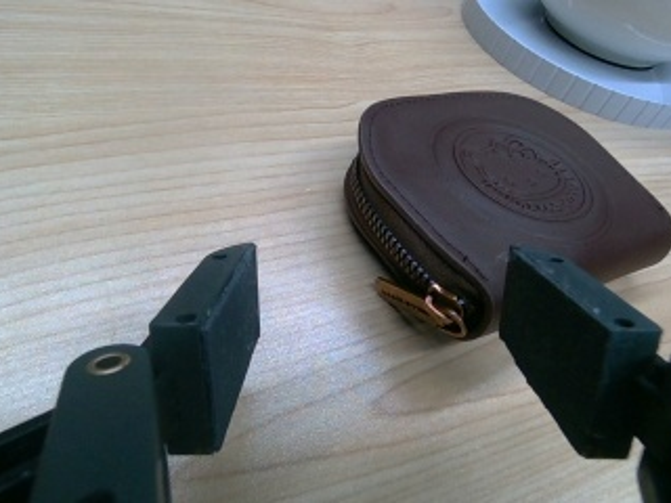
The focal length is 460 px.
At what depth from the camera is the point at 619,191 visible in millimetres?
158

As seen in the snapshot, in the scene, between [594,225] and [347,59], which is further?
[347,59]

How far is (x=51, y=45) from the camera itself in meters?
0.183

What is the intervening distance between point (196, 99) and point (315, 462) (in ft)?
0.469

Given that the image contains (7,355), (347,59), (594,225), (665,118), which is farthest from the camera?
(665,118)

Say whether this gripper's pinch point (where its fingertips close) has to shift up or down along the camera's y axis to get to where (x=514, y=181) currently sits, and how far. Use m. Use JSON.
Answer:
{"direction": "up", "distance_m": 0.029}

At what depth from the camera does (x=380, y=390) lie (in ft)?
0.407

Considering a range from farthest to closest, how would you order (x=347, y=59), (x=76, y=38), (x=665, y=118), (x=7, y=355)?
(x=665, y=118)
(x=347, y=59)
(x=76, y=38)
(x=7, y=355)

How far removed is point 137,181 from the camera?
0.150 m

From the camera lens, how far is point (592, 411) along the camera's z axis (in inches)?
2.79

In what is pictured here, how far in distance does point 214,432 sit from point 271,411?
4.4 cm

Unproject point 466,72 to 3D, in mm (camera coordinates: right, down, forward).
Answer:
(71, -98, 246)

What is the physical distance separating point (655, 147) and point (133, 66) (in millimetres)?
259

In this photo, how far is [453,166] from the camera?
14.2 cm

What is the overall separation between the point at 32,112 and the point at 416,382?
0.159 m

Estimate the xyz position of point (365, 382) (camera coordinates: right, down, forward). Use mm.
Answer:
(8, 36, 125)

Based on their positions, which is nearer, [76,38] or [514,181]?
[514,181]

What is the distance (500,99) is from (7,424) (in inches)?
7.37

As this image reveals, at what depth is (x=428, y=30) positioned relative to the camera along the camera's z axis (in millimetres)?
268

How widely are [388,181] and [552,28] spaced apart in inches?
8.52

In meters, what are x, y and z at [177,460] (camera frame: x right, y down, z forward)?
(-0.036, 0.048, 0.103)

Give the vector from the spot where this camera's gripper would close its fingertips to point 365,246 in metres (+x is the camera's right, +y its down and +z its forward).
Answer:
(0.000, -0.008, 0.042)

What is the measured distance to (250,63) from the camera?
0.206 meters

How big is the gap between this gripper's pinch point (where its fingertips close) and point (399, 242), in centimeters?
2.0

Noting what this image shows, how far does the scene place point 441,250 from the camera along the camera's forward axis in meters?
0.119

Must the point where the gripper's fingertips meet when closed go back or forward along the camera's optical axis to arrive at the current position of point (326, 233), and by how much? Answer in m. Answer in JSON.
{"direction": "forward", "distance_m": 0.042}

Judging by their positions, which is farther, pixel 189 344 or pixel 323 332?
pixel 323 332
